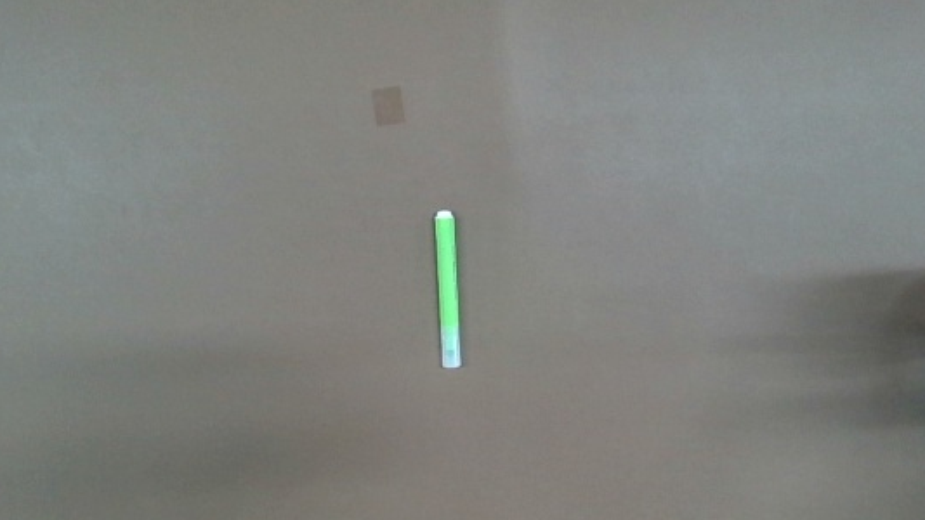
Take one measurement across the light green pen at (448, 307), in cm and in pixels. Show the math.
Actual size: about 13.4 cm
Edge pixels: (444, 210), (452, 367)
Size in the image = sqrt((452 - 444)^2 + (367 - 210)^2) = 157 px
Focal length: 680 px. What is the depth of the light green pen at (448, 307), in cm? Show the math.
Distance from the camera = focal length * actual size / size in the image = 680 * 13.4 / 157 = 58.0 cm
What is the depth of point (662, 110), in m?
0.56
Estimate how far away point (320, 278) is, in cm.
57.0
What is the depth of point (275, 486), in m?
0.59
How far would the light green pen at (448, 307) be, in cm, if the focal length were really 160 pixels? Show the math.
Distance from the camera = focal length * actual size / size in the image = 160 * 13.4 / 157 = 13.7 cm
